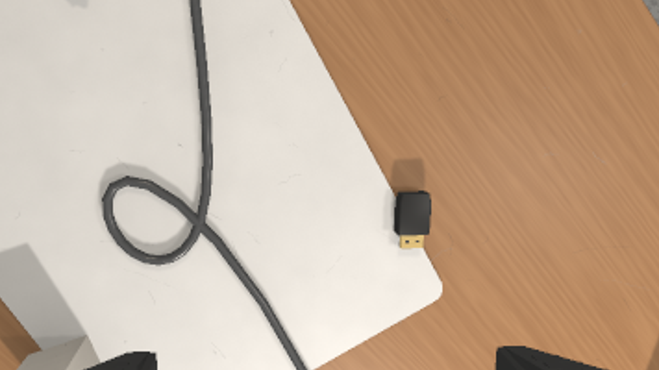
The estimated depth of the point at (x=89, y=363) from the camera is 28.2 cm.
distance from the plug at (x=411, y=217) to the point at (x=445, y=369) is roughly 11.6 cm
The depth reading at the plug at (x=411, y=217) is 30.0 cm.
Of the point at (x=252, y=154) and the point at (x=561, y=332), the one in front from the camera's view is the point at (x=252, y=154).
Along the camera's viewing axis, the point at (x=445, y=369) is 34.1 cm out.
